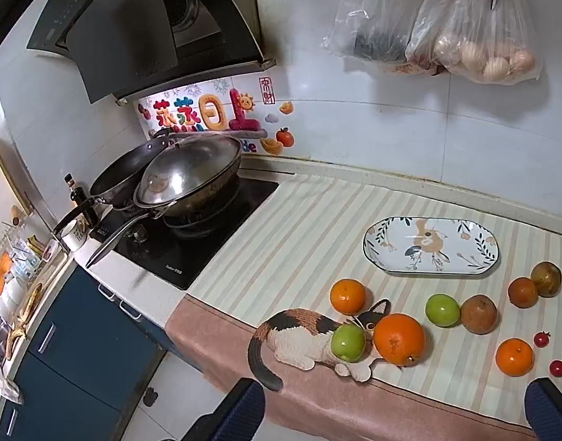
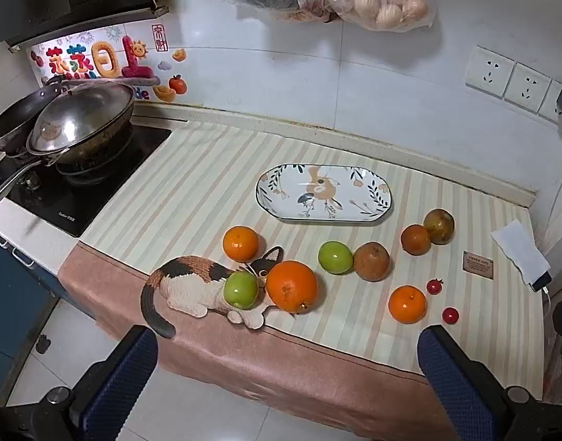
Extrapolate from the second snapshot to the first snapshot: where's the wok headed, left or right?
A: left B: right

B

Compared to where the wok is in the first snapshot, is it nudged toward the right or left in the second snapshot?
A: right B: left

B

